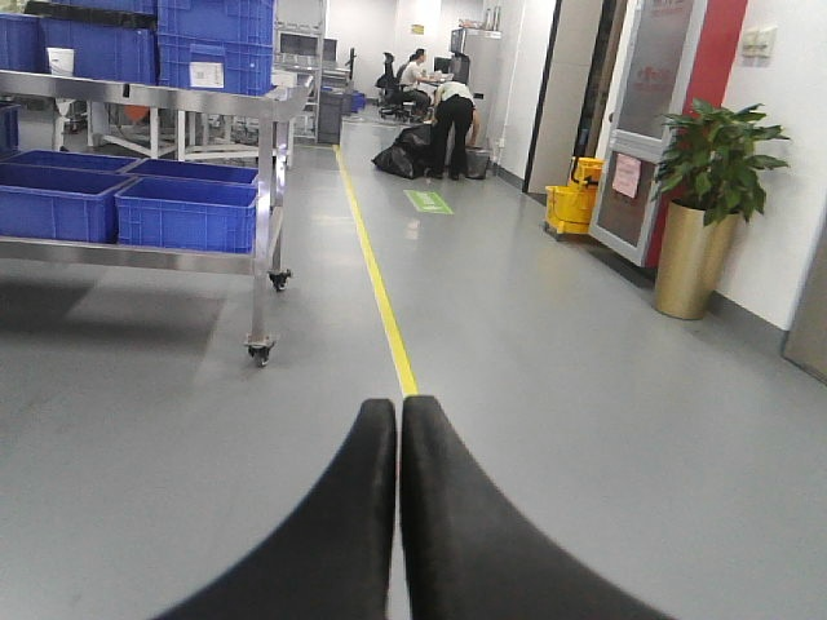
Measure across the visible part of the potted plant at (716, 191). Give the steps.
Real size ~ 95.8 cm
Endpoints: (692, 318), (732, 112)
Size in pixels = sqrt((732 - 692)**2 + (318 - 112)**2) = 210 px
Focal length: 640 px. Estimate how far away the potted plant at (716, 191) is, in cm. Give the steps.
Distance = focal length * real size / size in pixels = 640 * 95.8 / 210 = 292.0 cm
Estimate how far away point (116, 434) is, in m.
1.710
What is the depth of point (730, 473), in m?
1.896
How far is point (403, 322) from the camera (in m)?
2.675
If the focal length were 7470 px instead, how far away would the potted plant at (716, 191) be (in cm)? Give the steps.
Distance = focal length * real size / size in pixels = 7470 * 95.8 / 210 = 3407.7 cm
